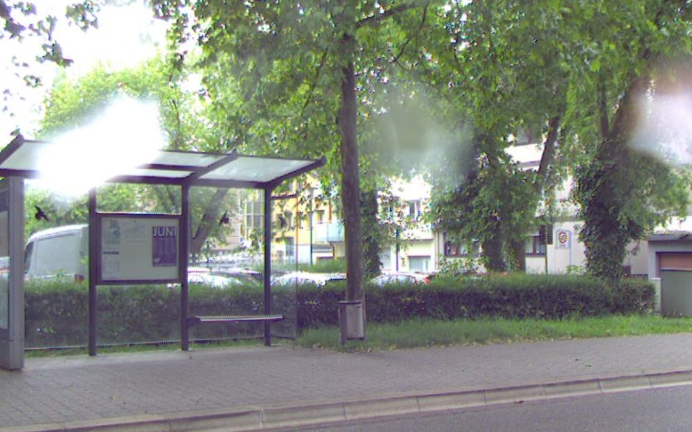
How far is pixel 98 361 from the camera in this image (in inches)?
437

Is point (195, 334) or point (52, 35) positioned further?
point (195, 334)

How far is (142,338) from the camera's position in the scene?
48.8 feet

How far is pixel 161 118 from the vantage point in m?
41.9

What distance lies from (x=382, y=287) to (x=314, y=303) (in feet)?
6.55

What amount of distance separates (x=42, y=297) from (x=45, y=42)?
4.06m

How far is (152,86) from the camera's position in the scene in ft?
131

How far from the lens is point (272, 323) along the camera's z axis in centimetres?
1657

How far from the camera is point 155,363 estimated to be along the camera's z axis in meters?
10.9

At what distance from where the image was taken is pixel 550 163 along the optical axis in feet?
96.9

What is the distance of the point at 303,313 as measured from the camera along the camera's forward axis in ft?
56.3

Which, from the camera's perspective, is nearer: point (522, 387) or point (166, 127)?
point (522, 387)

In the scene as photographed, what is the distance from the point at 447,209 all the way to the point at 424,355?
48.2ft

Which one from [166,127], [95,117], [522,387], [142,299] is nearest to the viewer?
[522,387]

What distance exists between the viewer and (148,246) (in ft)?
43.0

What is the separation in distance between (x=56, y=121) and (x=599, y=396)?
38396 millimetres

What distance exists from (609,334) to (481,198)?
1055 cm

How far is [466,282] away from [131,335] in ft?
25.6

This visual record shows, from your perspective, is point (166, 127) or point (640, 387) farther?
point (166, 127)

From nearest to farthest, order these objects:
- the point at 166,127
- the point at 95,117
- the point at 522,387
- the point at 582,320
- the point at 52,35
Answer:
the point at 522,387 → the point at 52,35 → the point at 582,320 → the point at 95,117 → the point at 166,127

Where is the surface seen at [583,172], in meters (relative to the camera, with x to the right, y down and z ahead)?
(5.69, -1.00, 21.96)

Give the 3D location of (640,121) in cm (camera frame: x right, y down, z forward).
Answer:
(684, -210, 2140)

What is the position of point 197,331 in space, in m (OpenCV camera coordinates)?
(-2.70, 2.00, 15.55)
